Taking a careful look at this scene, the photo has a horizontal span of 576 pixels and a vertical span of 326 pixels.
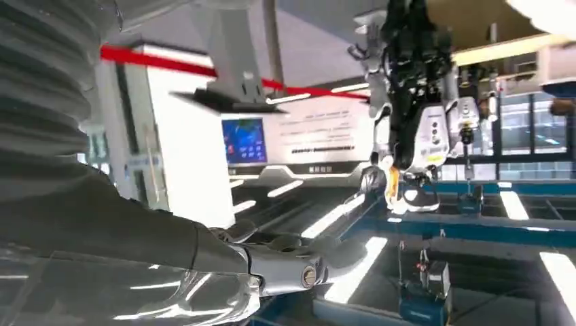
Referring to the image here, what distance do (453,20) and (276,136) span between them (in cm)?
626.9

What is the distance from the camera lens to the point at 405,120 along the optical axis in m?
1.742

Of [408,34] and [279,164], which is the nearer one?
[408,34]

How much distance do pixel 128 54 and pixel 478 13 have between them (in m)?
2.515

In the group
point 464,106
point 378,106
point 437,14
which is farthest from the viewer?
point 464,106

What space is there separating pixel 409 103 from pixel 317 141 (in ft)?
20.306

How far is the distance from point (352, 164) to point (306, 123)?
1.637 m

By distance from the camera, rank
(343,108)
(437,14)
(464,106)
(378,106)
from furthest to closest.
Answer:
(343,108) > (464,106) > (437,14) > (378,106)

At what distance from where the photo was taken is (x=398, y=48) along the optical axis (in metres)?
1.712

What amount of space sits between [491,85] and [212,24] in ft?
12.827

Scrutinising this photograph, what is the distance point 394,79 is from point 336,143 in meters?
5.976

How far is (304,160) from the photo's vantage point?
8.205 metres

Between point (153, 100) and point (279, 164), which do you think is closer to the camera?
point (153, 100)

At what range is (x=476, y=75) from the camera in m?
3.728

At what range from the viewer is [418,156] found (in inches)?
67.32

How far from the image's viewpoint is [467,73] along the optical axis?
12.248 ft

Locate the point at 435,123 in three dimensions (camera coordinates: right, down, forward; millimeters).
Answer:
(856, -242, 1709)

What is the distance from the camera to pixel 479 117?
12.666 ft

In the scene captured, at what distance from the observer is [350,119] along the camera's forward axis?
7.387 meters

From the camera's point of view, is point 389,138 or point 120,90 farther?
point 120,90

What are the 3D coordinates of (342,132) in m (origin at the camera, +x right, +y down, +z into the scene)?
(1.375, -0.836, 7.568)

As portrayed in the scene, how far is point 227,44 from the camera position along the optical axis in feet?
3.958

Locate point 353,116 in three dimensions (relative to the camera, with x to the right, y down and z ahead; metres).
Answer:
(1.625, -1.221, 7.347)
